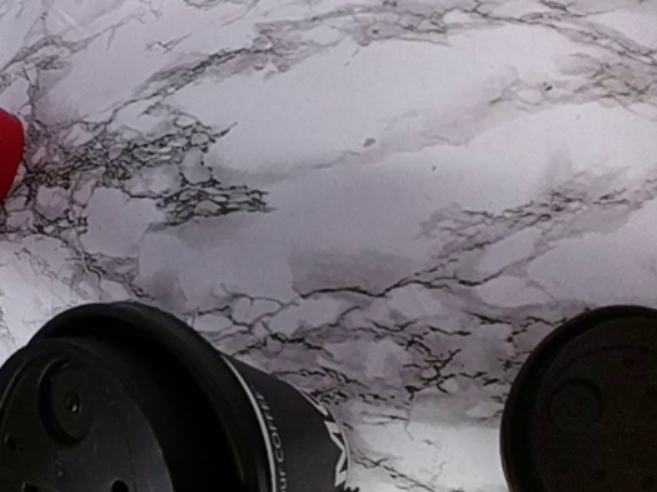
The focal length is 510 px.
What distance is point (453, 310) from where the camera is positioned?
199 millimetres

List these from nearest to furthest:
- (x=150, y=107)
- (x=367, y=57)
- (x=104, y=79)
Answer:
(x=367, y=57), (x=150, y=107), (x=104, y=79)

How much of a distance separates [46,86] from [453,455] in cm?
38.0

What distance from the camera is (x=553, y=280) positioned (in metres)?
0.189

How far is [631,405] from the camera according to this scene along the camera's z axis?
0.141 metres

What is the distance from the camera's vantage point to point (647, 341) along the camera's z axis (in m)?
0.148

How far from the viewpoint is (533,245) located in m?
0.196

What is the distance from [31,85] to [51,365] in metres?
0.355

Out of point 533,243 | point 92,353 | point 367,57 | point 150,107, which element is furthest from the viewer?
point 150,107

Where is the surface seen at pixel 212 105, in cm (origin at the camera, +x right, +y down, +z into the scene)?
(-6.4, -7.9, 27.6)

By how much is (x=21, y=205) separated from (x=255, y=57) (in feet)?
0.636

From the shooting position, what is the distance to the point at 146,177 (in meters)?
0.276

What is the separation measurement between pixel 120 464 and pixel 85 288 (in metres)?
0.204

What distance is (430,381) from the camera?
19.3cm

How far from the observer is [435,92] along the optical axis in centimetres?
23.2

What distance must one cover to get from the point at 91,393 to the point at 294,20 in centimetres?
24.5

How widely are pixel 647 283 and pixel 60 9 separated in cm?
48.0

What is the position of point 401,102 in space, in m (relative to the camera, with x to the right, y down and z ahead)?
(0.035, -0.068, 0.236)

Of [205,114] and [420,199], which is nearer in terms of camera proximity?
[420,199]

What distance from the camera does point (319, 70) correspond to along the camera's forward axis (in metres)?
0.259

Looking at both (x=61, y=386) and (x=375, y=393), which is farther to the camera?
(x=375, y=393)

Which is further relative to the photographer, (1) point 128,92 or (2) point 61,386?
(1) point 128,92

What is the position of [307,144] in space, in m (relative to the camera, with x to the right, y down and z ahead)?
(-0.010, -0.049, 0.246)
